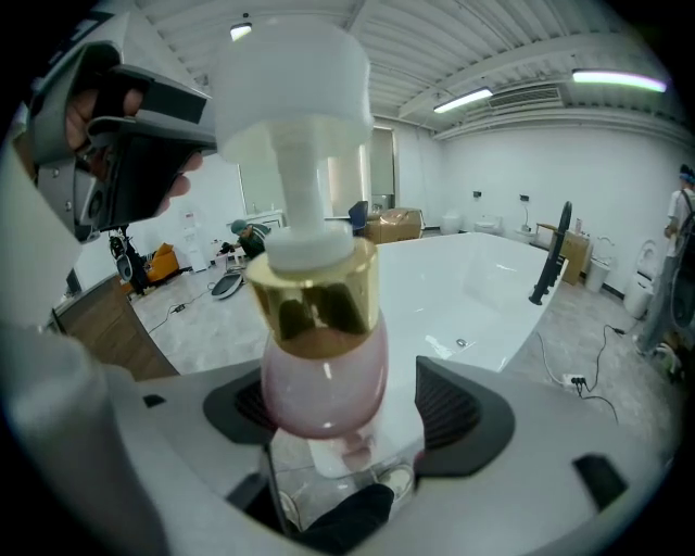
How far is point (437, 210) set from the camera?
14.005 feet

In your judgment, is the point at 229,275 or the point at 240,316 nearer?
the point at 240,316

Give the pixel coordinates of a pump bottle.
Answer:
(320,358)

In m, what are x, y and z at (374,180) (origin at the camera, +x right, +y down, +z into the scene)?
(0.552, -2.343, 3.594)

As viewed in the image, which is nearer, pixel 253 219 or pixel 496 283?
pixel 496 283

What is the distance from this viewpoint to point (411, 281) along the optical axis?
3.215 ft

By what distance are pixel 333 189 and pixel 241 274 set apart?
8.602 ft

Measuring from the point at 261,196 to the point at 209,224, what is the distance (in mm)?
1242

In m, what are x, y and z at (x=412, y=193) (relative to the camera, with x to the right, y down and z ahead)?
(1.606, -2.223, 3.907)

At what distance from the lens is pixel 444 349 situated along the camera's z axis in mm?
771

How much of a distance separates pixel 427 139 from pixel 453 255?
4.42 m

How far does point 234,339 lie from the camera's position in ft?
3.58

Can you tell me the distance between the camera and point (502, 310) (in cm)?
89.4

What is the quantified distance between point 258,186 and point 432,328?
3.73 meters

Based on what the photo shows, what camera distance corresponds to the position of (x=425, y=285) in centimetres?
102.3

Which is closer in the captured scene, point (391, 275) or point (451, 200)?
point (391, 275)

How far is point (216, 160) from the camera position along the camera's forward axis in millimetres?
2246

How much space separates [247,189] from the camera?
2.76 m
